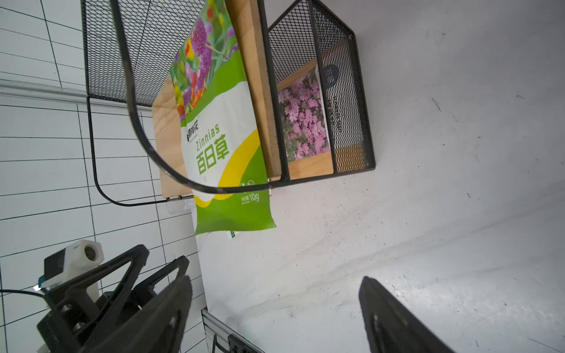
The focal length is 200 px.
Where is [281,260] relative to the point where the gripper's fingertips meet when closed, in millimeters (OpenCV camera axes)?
(10, 102, 289)

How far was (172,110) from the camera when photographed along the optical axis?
10.28 inches

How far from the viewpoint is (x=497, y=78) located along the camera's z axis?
16.5 centimetres

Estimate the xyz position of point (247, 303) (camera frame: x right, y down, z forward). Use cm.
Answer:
(-7.1, 29.5, 49.3)

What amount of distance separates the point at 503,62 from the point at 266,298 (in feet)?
1.57

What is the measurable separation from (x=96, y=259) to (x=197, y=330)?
26.49 inches

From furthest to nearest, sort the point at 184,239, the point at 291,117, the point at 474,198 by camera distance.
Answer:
the point at 184,239, the point at 291,117, the point at 474,198

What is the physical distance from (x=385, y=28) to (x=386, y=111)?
0.09m

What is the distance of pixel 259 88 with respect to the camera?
133 mm

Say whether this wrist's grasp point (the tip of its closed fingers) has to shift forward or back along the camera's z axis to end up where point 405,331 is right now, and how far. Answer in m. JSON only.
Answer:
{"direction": "back", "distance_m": 0.030}

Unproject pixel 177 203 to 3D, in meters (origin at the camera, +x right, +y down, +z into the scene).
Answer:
(-0.372, 0.095, 0.745)

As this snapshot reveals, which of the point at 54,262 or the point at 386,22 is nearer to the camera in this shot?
the point at 54,262

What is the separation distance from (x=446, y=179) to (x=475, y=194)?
0.079ft

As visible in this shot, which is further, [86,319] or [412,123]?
[412,123]

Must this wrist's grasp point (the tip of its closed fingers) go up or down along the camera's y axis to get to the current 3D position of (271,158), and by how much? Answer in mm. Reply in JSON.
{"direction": "up", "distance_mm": 62}

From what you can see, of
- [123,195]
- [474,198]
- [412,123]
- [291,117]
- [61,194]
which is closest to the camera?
[474,198]

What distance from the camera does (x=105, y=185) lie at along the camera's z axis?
2.026ft

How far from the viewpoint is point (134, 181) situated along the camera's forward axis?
2.202ft

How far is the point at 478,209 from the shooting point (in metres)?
0.18

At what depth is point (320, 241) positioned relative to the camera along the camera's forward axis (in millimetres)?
313

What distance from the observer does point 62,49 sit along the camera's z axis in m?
0.46

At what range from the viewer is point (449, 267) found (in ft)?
0.65

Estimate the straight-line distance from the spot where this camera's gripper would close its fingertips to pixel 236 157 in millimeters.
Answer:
85

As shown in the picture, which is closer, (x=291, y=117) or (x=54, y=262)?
(x=54, y=262)

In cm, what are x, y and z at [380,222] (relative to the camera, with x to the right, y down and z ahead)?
(12.9, 5.3, 24.4)

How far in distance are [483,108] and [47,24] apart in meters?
0.73

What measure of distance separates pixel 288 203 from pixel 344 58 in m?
0.22
